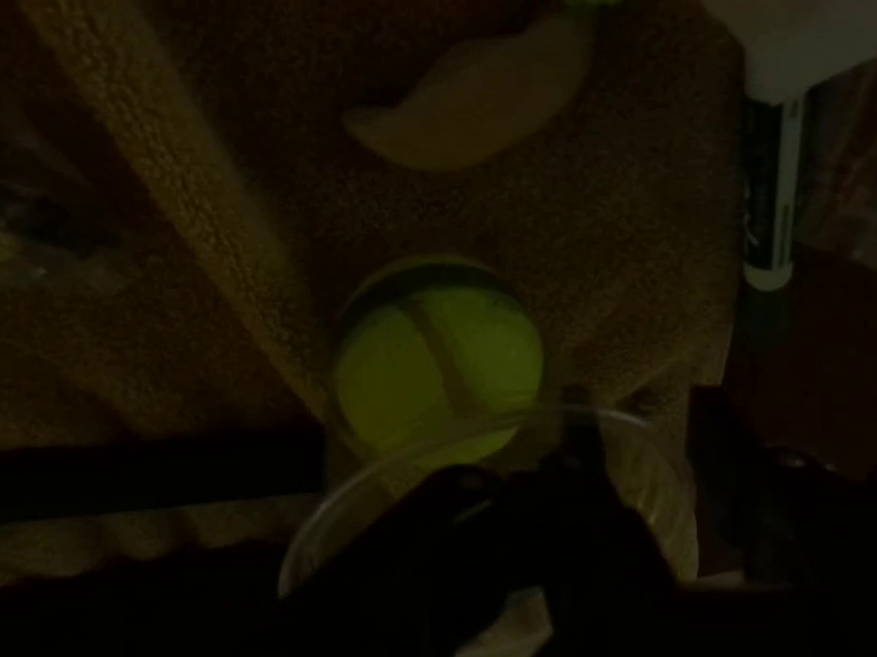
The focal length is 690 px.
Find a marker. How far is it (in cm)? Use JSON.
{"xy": [772, 186], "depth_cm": 21.4}
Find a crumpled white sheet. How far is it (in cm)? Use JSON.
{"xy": [827, 40], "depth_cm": 16.2}
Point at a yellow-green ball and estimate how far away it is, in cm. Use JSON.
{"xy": [441, 364], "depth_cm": 19.2}
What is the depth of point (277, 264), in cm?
20.3
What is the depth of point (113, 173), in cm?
18.6
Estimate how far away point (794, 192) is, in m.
0.22
